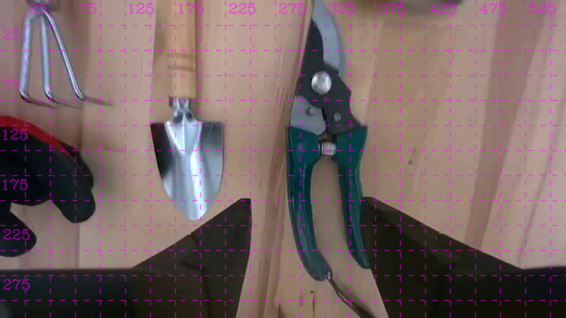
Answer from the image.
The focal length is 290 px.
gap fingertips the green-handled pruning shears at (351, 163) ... 7.4 cm.
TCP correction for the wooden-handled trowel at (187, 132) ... 6.9 cm to the left; 0.9 cm up.
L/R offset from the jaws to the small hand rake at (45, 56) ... 14.8 cm to the left.
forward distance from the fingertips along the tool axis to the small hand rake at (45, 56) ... 8.0 cm.
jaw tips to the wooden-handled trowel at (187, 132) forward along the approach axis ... 7.9 cm.
